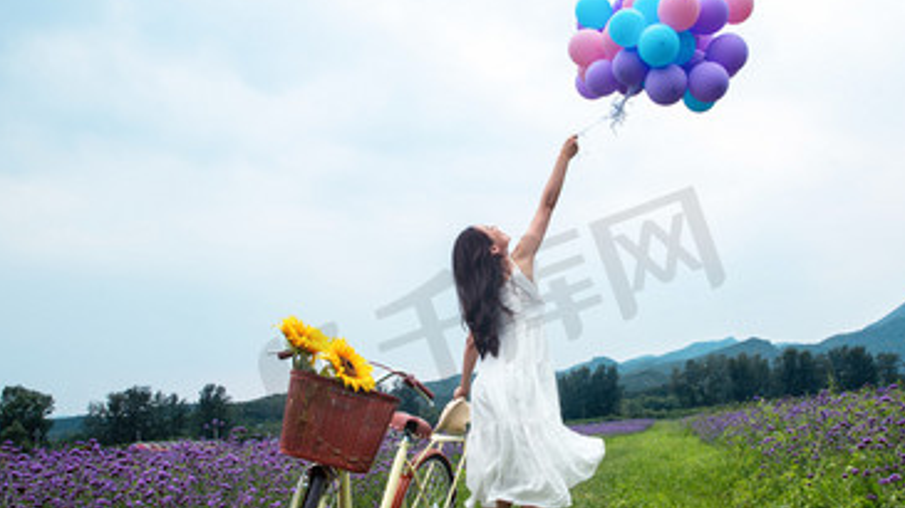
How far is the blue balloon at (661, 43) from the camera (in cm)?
365.8
